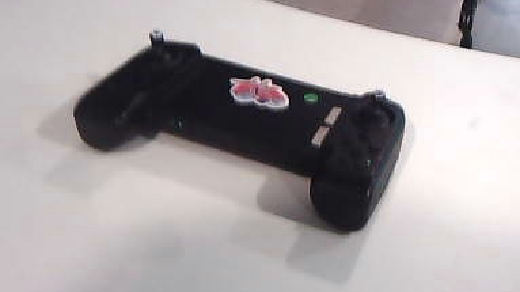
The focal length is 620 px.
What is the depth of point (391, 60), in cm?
55.3
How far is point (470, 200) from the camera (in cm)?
41.9
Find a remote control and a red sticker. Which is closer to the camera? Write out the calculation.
Remote control: at (336, 137), depth ≈ 40.7 cm
Red sticker: at (254, 90), depth ≈ 45.8 cm
Depths: 40.7 < 45.8
Answer: remote control
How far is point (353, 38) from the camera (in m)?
0.580
